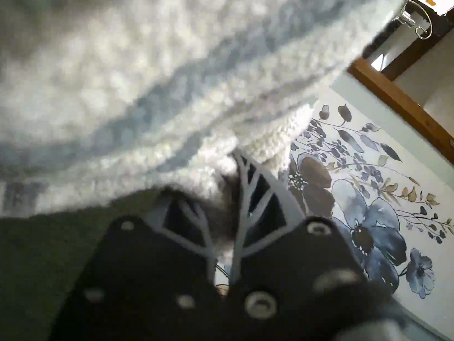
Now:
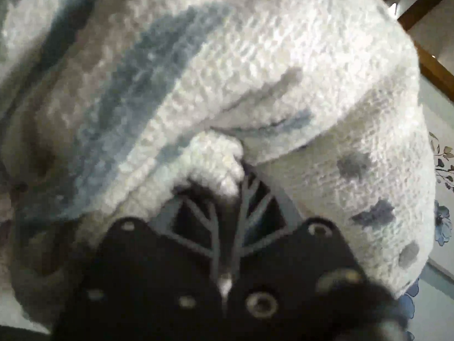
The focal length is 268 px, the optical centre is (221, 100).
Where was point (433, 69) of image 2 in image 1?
[416, 115]
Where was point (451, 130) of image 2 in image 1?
[435, 177]
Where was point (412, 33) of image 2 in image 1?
[397, 83]
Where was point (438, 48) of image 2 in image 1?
[423, 98]
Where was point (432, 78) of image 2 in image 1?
[416, 124]
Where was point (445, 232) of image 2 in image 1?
[427, 284]
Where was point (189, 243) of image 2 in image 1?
on the gripper
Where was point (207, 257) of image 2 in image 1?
on the gripper
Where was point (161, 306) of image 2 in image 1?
on the gripper
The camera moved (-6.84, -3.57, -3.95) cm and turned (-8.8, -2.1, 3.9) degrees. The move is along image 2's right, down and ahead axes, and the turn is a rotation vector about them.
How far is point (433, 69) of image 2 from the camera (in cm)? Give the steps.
In image 1: (416, 115)
Lens distortion: too large to triangulate
Estimated depth ≈ 160.6 cm
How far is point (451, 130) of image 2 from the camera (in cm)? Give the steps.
In image 1: (435, 177)
Lens distortion: too large to triangulate
Estimated depth ≈ 138.0 cm
